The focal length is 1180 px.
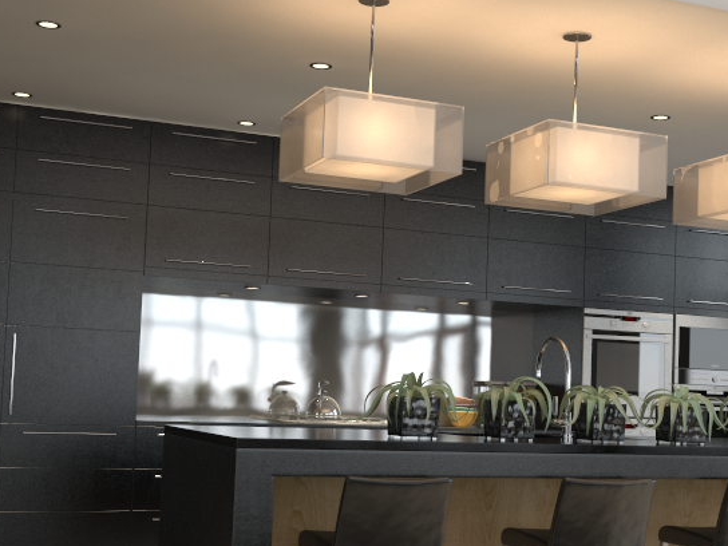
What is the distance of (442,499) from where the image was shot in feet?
12.5

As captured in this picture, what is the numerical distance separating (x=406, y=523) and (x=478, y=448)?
0.38 meters

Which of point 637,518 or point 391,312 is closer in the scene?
point 637,518

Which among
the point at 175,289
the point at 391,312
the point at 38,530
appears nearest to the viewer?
the point at 38,530

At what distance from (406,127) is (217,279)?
9.27 feet

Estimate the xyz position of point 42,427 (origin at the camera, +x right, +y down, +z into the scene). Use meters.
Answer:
(-1.74, 0.84, 6.48)

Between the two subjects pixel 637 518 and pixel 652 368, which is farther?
pixel 652 368

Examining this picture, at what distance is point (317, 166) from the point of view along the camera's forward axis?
14.8 feet

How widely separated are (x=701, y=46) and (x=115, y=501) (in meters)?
3.92

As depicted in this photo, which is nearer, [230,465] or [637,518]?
[230,465]

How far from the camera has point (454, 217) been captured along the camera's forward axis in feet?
24.4

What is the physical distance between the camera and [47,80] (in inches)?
240

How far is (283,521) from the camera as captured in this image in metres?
4.31

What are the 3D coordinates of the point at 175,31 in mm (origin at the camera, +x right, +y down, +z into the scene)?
(-798, -1028, 5147)

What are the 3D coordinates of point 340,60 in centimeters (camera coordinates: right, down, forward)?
(-10, -97, 546)

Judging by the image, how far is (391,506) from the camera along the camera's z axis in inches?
147

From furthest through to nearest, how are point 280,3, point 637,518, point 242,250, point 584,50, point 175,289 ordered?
1. point 175,289
2. point 242,250
3. point 584,50
4. point 280,3
5. point 637,518

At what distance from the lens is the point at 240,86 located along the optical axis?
6.00 meters

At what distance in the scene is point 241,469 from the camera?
3686mm

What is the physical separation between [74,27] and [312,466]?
95.4 inches

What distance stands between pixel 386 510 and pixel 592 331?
426cm

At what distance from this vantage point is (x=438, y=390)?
432 cm

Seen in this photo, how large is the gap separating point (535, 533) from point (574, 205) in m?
1.59
